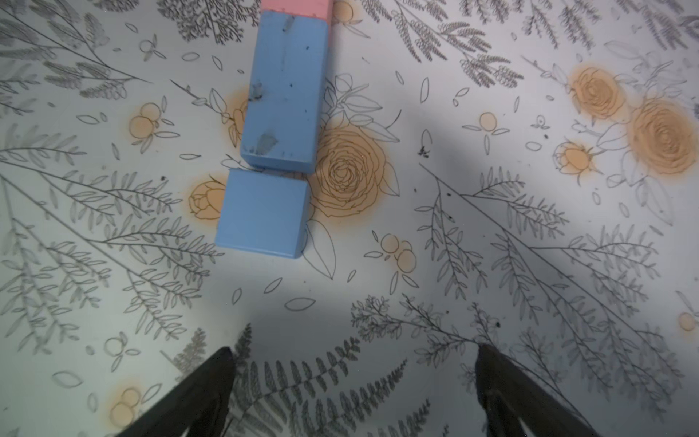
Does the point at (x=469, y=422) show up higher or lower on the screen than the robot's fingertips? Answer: Lower.
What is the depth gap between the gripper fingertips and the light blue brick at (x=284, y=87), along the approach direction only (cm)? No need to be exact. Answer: 5 cm.
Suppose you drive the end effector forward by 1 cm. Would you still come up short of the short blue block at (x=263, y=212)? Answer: Yes.
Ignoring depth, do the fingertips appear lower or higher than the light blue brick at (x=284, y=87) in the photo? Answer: Lower.
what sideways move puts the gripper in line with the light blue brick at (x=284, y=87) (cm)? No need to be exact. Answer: 3 cm left.
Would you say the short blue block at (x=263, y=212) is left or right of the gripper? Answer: Left.
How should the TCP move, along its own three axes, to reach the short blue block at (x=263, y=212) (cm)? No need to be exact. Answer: 4 cm left, 5 cm up and 2 cm forward.
